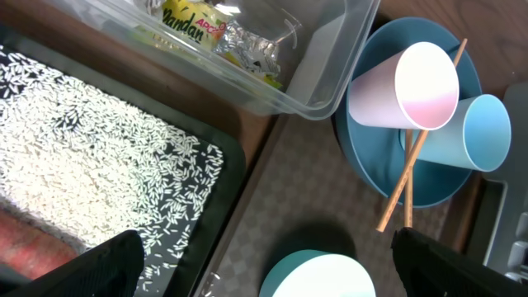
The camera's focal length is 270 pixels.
You're looking through the wrist camera. How would you move to aim straight at the black tray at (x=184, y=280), in inches?
Move the gripper 2.9 inches to the left and 5.5 inches down.
How far off is the black tray from whoever took this picture, in inches?
Depth: 9.4 inches.
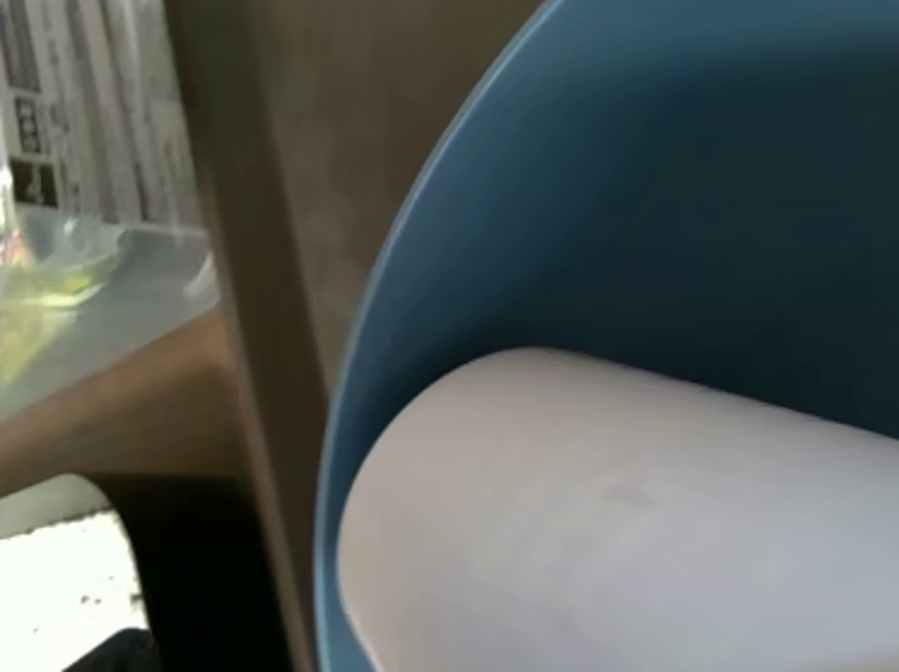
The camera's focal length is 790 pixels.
You're looking through the wrist camera. How would you move to aim straight at the light-blue cup, in inches?
Move the gripper 2.4 inches to the right and 1.9 inches up.
How far off is the light-blue cup from whoever took this picture, in inches?
Depth: 4.7 inches.
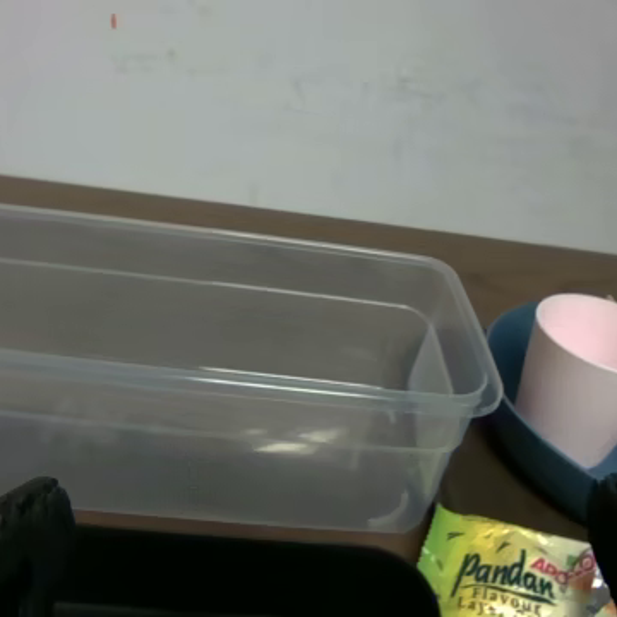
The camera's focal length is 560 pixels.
You're looking through the wrist camera. How would you move to aim straight at the yellow-green snack wrapper, in inches?
Move the gripper 3.0 inches to the right and 5.2 inches down.
How far off is the yellow-green snack wrapper from whoever took this picture, in inches?
Depth: 9.3 inches.
